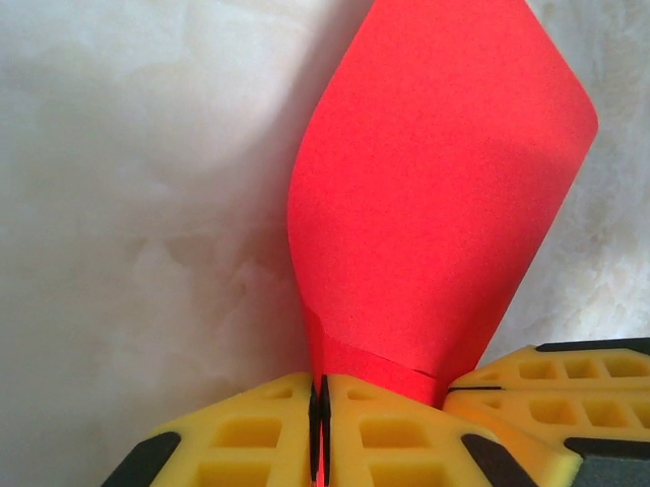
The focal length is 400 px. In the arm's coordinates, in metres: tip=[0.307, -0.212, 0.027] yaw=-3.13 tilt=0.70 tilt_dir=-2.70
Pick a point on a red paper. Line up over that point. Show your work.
Red paper: pixel (450, 136)
Going straight down, the gripper lands at: (289, 369)
Offset right in the picture ≈ 0.054 m
Offset up in the picture ≈ 0.061 m
Picture right, in the arm's axes = (cos(yaw), sin(yaw)) = (cos(-3.13), sin(-3.13)) = (-1.000, -0.012)
Picture up, in the arm's axes = (-sin(yaw), cos(yaw)) = (0.012, -1.000)
Move = offset right × picture right + offset up × picture up = 0.054 × (-1.000, -0.012) + 0.061 × (0.012, -1.000) = (-0.053, -0.062) m
Target = tip + move = (0.307, -0.212) + (-0.053, -0.062) = (0.254, -0.274) m
Length of the move = √((-0.053)² + (-0.062)²) = 0.082 m
Already lined up (within 0.02 m)? 0.082 ≥ 0.02, so no
